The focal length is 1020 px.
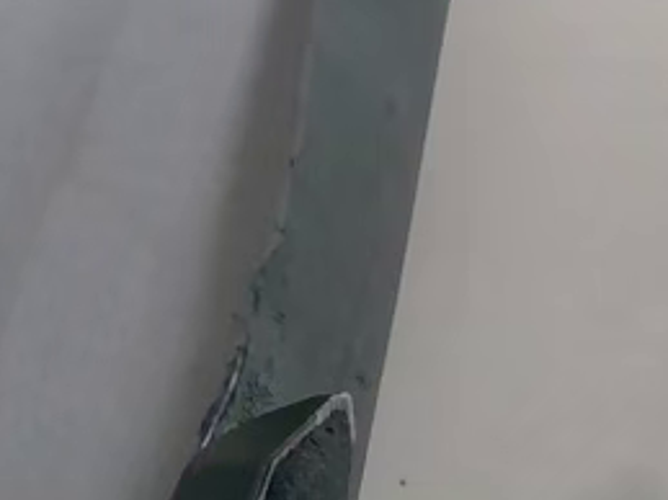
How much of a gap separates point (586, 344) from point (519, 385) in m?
0.012

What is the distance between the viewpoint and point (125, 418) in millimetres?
158

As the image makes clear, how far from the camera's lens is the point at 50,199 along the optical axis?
18.6 cm

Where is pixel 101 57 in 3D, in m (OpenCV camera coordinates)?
(-0.042, -0.036, 0.203)

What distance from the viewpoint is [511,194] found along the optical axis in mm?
161

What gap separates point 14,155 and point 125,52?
28 millimetres

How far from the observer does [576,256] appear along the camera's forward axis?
151 mm

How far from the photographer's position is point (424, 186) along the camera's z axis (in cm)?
16.6

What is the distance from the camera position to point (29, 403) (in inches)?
6.46

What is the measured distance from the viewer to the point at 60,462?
156mm

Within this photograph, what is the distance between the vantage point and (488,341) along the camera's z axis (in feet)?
0.484

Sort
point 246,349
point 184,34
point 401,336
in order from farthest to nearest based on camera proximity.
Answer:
1. point 184,34
2. point 401,336
3. point 246,349

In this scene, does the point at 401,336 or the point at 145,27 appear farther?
the point at 145,27

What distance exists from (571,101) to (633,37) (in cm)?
1.7

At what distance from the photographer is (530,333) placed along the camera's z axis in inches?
5.76

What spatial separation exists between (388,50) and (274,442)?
7.7cm

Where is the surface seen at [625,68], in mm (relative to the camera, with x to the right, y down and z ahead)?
(49, -31, 168)

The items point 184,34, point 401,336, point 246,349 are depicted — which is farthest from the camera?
point 184,34

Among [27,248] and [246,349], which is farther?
[27,248]

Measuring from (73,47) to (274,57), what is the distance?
0.143 ft

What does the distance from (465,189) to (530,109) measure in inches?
0.74

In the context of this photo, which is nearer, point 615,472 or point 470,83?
point 615,472

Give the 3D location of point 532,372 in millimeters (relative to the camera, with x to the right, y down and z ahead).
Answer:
(28, 18, 143)
